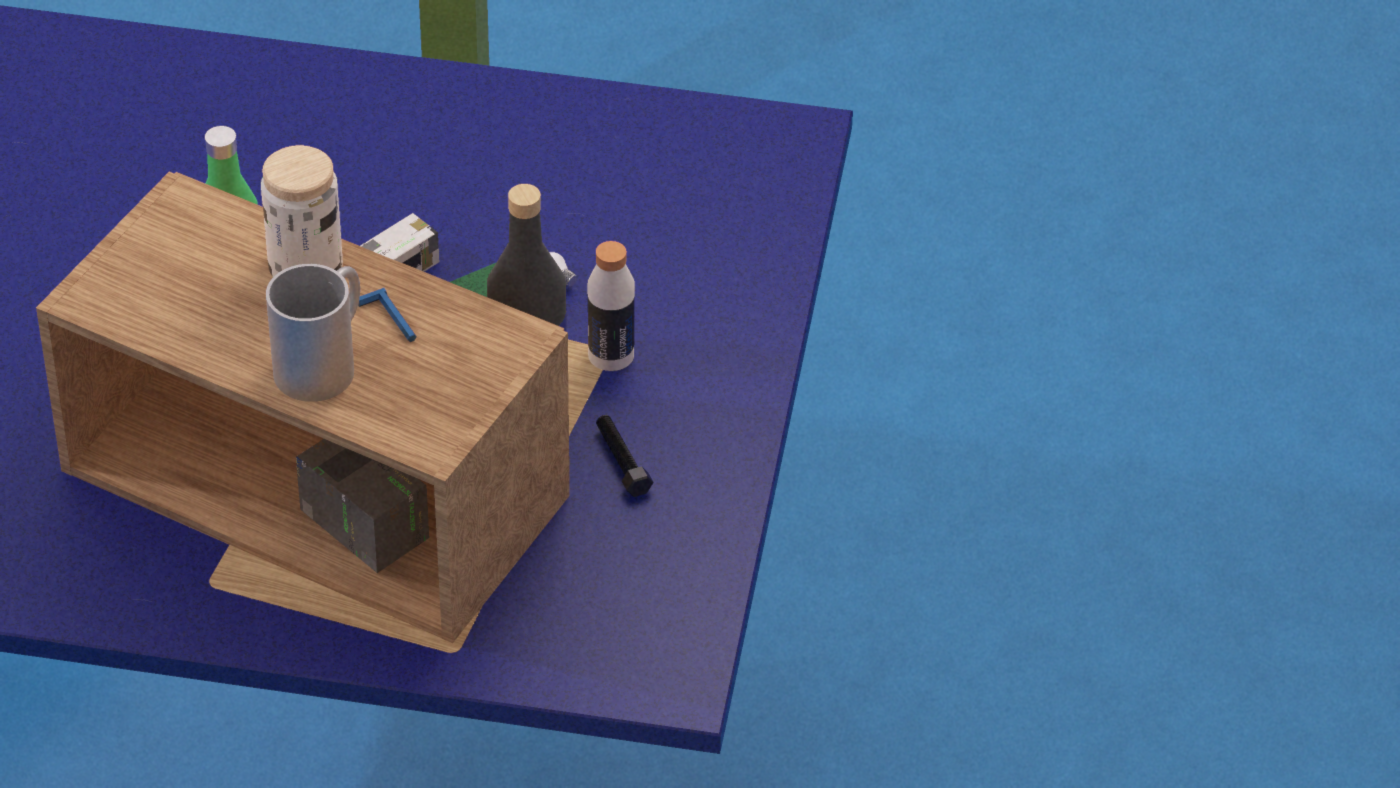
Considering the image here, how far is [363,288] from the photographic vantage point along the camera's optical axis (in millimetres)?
3500

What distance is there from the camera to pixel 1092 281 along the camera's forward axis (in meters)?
5.184

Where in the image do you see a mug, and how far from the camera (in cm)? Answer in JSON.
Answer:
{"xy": [312, 330], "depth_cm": 333.0}

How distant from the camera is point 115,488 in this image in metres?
3.606

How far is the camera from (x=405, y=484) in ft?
11.511

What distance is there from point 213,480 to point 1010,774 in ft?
4.394

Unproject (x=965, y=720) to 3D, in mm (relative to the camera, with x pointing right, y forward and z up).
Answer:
(331, 4626, -407)

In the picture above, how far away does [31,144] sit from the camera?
3.967 meters

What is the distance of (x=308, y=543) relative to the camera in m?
3.556

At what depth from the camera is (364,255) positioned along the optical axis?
3.531 m

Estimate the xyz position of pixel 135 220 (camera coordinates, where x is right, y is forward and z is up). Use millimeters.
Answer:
(-542, 3559, 166)

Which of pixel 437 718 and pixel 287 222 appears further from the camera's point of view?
pixel 437 718

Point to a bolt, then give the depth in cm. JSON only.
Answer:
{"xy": [633, 473], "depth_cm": 361.0}

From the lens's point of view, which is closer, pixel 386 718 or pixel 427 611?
pixel 427 611

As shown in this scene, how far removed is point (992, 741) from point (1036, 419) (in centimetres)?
56.4

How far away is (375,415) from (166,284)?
267mm

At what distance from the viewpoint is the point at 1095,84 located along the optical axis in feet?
17.975

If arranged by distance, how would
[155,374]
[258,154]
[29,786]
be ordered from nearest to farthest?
[155,374], [258,154], [29,786]

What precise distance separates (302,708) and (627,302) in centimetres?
113.7
